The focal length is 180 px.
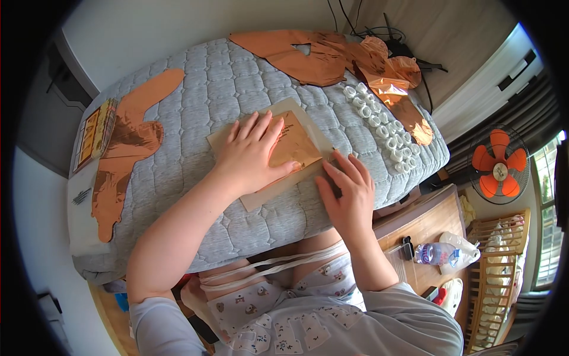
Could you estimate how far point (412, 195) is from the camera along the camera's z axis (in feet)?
3.157

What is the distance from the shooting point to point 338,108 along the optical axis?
366 mm

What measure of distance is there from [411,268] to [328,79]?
807 mm

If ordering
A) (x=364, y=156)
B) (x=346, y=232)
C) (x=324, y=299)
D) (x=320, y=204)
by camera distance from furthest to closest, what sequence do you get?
(x=324, y=299) > (x=364, y=156) > (x=320, y=204) > (x=346, y=232)

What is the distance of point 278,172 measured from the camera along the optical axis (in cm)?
28.9

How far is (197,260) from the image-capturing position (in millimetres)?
278

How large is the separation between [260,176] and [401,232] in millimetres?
697

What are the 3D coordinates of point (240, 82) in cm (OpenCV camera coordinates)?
(-11.5, -23.4, 35.6)

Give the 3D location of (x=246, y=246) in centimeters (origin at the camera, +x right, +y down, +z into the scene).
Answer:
(-7.6, 10.6, 29.4)

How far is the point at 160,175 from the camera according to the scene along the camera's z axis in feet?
0.906

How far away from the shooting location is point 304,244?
58.9 centimetres

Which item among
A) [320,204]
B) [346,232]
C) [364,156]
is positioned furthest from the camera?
[364,156]

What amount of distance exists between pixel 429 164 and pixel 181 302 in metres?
0.898

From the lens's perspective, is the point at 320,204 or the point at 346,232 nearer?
the point at 346,232

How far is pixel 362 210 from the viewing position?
27.1 cm

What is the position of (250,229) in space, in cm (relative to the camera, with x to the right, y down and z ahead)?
(-6.6, 7.2, 28.2)

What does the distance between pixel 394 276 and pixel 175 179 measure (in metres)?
0.495

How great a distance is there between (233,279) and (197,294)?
191 mm

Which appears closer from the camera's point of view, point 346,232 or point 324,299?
point 346,232

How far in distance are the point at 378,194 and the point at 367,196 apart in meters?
0.081

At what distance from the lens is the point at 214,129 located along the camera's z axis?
318 mm

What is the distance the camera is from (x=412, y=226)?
68.9 cm
